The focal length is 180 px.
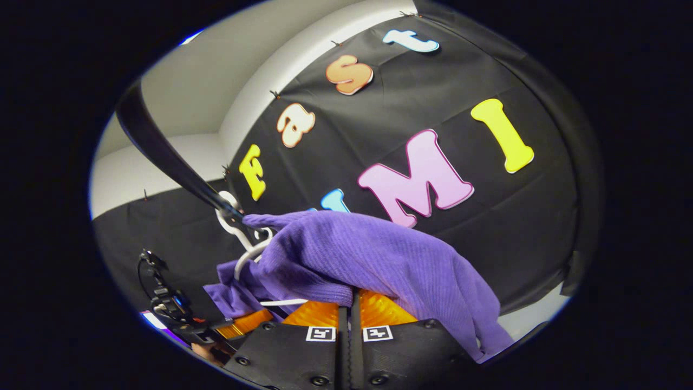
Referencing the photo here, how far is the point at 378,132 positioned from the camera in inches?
23.69

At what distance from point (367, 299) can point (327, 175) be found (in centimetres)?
66.5

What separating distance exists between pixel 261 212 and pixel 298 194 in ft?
1.157

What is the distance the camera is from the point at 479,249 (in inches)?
18.98

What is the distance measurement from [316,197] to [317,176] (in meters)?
0.112

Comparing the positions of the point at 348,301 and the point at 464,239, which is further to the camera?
the point at 464,239

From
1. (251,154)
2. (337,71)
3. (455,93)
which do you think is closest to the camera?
(455,93)

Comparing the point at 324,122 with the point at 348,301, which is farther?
the point at 324,122

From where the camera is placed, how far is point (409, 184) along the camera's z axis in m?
0.566

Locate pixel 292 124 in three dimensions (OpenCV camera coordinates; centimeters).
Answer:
(-28.6, -43.7, 77.9)

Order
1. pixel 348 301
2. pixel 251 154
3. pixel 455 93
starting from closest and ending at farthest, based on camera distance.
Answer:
pixel 348 301, pixel 455 93, pixel 251 154

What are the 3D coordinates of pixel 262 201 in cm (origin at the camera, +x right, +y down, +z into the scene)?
(-51.7, 1.3, 96.3)

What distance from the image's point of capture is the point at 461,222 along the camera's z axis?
50.2cm

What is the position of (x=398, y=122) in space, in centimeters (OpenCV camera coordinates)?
(18.7, -32.0, 55.9)

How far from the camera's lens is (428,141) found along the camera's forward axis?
51.2 centimetres

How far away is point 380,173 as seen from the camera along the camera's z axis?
60.6cm

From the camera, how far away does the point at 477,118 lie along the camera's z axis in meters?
0.411

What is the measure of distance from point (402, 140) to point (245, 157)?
3.196 ft

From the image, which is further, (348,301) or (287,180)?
(287,180)

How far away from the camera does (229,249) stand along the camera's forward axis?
100.0 cm

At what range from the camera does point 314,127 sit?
725mm

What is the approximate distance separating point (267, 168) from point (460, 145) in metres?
0.940

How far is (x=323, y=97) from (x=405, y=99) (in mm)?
382
